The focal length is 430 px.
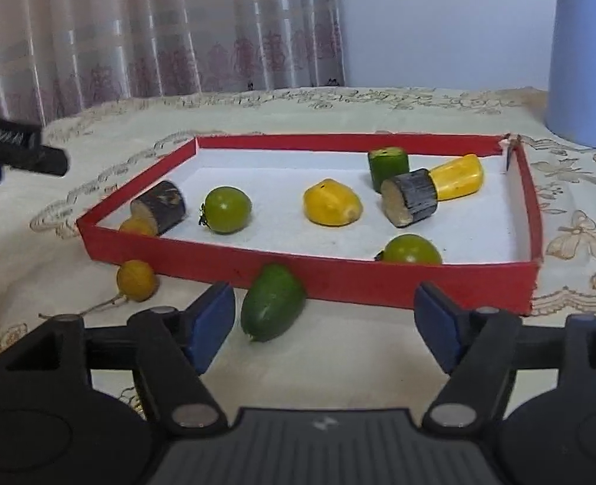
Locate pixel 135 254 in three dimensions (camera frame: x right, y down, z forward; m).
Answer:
(-0.113, 0.011, 0.294)

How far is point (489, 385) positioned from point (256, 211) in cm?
30.2

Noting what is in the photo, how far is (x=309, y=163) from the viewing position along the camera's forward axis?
1.362 feet

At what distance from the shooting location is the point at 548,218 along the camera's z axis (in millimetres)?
290

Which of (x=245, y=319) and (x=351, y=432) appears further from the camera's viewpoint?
(x=245, y=319)

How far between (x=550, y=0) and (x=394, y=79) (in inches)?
22.53

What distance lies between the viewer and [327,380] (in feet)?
0.672

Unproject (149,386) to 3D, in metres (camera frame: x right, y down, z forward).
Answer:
(-0.025, 0.025, 0.069)

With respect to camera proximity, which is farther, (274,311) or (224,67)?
(224,67)

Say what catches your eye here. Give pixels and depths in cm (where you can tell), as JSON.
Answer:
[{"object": "small orange fruit", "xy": [137, 279], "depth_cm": 26.7}, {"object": "green cylinder", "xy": [388, 166]}, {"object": "shallow red tray", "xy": [314, 274], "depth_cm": 24.2}, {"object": "green avocado-shaped fruit", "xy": [273, 302], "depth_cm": 22.7}]

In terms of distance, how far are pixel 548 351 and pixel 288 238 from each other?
0.247 metres

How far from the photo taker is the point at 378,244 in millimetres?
299

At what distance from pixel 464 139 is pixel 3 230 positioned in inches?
18.31

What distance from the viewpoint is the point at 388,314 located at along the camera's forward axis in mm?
239

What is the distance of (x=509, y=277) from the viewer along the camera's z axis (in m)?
0.205

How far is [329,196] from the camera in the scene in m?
0.318

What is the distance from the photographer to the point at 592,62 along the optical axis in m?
0.360

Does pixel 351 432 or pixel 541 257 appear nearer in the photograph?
pixel 351 432
